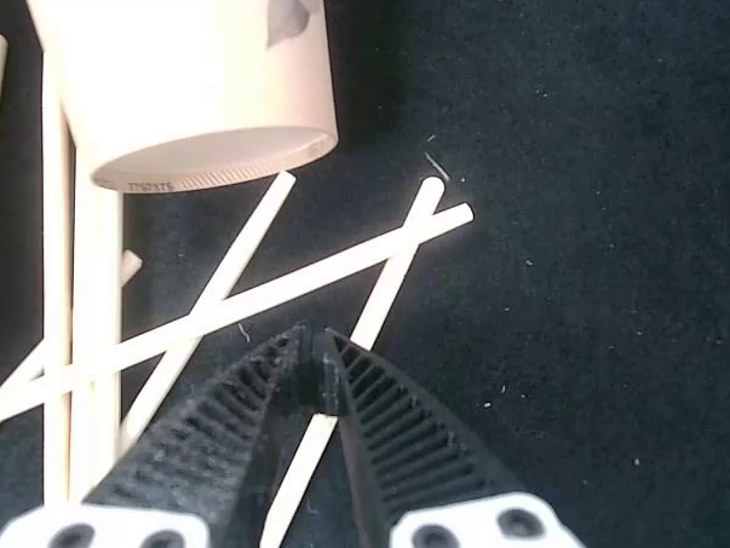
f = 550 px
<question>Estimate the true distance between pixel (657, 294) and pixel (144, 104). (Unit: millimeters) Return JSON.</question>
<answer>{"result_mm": 125}</answer>
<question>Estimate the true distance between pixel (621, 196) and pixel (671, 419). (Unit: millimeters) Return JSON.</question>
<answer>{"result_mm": 56}</answer>
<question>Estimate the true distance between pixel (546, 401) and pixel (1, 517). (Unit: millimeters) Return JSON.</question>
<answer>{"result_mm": 139}</answer>
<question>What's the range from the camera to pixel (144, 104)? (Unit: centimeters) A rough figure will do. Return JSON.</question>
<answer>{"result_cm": 9}</answer>
